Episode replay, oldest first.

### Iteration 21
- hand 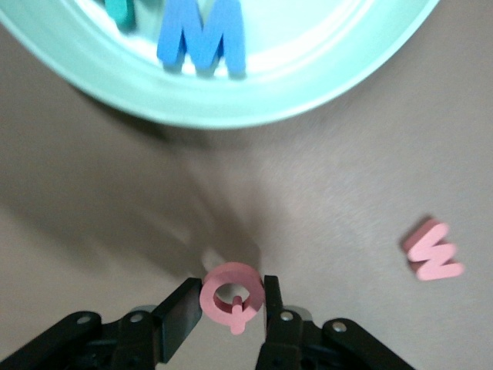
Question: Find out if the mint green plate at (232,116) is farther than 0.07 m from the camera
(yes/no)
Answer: yes

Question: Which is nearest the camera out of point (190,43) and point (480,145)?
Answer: point (190,43)


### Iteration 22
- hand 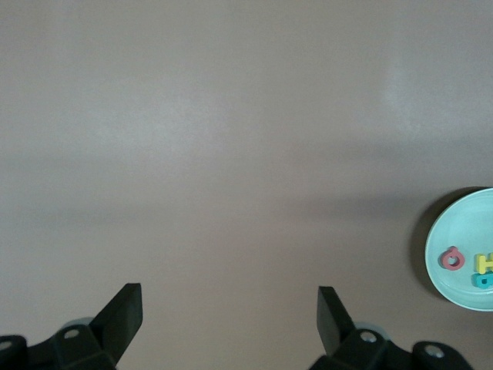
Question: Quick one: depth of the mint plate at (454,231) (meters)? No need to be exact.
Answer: about 0.47 m

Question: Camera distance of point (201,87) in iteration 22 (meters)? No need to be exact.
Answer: about 0.46 m

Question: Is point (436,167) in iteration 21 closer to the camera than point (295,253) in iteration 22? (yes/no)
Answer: yes

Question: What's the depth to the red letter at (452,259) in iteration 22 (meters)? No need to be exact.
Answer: about 0.48 m

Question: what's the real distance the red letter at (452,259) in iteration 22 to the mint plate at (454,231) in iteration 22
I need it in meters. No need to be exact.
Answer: about 0.05 m

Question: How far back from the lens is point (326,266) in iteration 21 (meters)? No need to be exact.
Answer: about 0.17 m

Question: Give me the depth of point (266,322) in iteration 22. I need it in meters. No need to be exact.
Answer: about 0.52 m

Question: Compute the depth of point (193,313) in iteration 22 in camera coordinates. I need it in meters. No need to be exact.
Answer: about 0.53 m

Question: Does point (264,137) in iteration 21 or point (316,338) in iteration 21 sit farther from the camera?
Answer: point (264,137) in iteration 21

